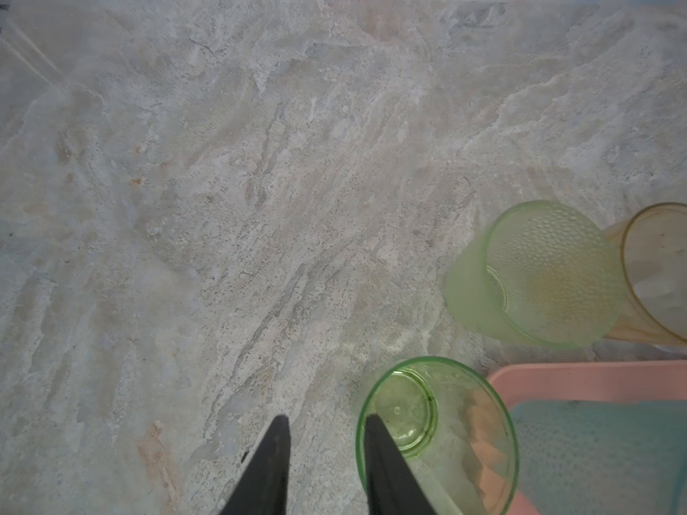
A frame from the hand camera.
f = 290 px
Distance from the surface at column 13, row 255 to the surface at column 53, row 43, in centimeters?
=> 19.9
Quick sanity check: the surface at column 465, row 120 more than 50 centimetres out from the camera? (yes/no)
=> No.
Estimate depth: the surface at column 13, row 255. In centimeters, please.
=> 21.6
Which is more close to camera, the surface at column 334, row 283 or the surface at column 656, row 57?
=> surface at column 334, row 283
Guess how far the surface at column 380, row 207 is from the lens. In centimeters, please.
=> 24.6
